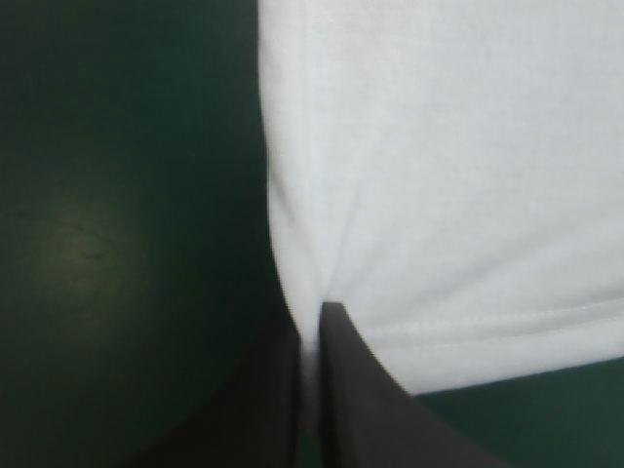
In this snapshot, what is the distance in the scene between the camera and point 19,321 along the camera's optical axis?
15.3 centimetres

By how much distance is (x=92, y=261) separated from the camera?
0.504ft

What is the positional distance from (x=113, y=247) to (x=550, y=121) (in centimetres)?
14.6

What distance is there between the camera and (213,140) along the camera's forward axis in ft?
0.494

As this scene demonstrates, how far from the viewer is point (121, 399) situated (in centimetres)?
15.7

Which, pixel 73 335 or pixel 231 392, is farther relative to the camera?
pixel 73 335

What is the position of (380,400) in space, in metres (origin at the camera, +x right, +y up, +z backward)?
(0.011, -0.030, -0.076)

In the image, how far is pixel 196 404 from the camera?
15.8 centimetres

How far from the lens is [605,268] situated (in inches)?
6.19

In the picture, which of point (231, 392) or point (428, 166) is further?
point (428, 166)

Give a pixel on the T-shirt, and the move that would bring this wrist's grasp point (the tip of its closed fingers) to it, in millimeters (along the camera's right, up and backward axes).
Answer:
(438, 195), offset (39, 36, -31)

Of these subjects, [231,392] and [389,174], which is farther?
[389,174]

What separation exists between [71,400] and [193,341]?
4.3 centimetres

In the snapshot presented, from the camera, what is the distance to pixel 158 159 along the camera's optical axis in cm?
15.0

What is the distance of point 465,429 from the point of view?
160 millimetres

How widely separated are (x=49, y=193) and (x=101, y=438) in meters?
0.080

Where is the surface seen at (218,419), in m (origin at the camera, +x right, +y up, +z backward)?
(-0.013, -0.030, -0.070)
